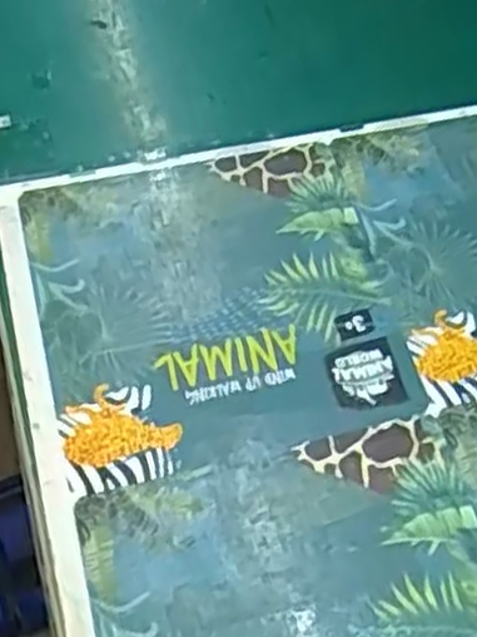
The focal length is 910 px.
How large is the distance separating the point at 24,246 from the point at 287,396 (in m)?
0.13

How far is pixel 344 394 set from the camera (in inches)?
14.46

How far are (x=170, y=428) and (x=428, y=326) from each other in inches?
4.57

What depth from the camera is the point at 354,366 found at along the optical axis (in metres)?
0.37

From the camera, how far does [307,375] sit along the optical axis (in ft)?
1.22

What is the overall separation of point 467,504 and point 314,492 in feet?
0.19

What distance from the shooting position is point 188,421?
14.09 inches

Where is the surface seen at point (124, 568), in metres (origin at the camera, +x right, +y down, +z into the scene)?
(-0.040, 0.088, 0.331)

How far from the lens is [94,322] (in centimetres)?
37.7

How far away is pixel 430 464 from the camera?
35.6cm

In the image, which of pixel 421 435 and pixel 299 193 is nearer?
pixel 421 435

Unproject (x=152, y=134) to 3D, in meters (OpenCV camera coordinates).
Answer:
(-0.040, -0.086, 0.422)

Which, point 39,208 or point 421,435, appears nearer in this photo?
point 421,435

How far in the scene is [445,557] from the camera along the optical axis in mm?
340

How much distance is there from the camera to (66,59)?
439 millimetres

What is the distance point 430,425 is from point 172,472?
0.338ft

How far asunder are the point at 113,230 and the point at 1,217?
0.158ft

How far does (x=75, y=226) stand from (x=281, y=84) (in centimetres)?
12.2

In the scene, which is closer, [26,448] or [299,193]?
[26,448]

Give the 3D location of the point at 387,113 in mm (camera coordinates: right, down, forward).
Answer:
(73, -100, 438)

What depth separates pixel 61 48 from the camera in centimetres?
44.1
